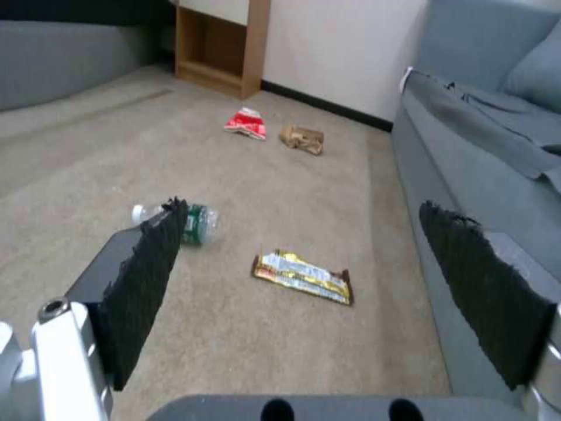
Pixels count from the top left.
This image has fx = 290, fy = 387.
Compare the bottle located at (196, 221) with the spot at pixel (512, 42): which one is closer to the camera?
Of the bottle located at (196, 221) and the spot at pixel (512, 42), the lower depth value goes to the bottle located at (196, 221).

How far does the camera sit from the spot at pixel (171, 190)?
The distance between the camera and the spot at pixel (171, 190) comes out to 73.6 cm.

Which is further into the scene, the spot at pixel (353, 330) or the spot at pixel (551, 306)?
For the spot at pixel (353, 330) versus the spot at pixel (551, 306), the deeper object is the spot at pixel (353, 330).

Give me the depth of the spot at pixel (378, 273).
The spot at pixel (378, 273) has a depth from the camera of 66.9 cm.

